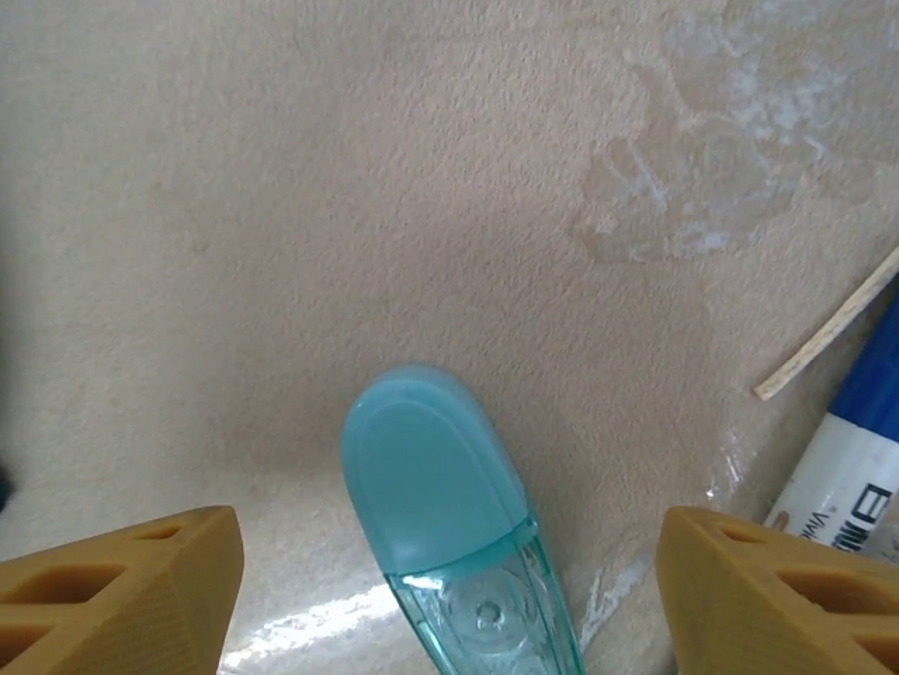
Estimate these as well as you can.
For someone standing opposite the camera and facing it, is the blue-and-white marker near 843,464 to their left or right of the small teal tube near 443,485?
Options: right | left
left
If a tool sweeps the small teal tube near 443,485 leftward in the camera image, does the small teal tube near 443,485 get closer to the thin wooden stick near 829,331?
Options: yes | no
no
